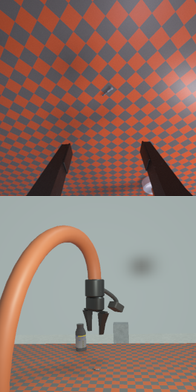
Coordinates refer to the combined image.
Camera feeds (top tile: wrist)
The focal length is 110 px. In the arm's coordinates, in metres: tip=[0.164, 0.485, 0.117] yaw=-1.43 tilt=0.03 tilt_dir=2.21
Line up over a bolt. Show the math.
Bolt: at (107, 91)
Where the gripper would land: (106, 88)
Error right in the picture ≈ 0.001 m
Error up in the picture ≈ -0.004 m
Picture right, in the arm's axes = (cos(yaw), sin(yaw)) = (cos(-1.43), sin(-1.43)) = (0.140, -0.990)
Picture up, in the arm's axes = (-sin(yaw), cos(yaw)) = (0.990, 0.140)
Move = error right × picture right + error up × picture up = 0.001 × (0.140, -0.990) + (-0.004) × (0.990, 0.140) = (-0.004, -0.002) m
Target = tip + move = (0.164, 0.485) + (-0.004, -0.002) = (0.160, 0.483) m
Length of the move = √((-0.004)² + (-0.002)²) = 0.004 m
Lined up before the move (within 0.02 m)? 0.004 < 0.02, so yes
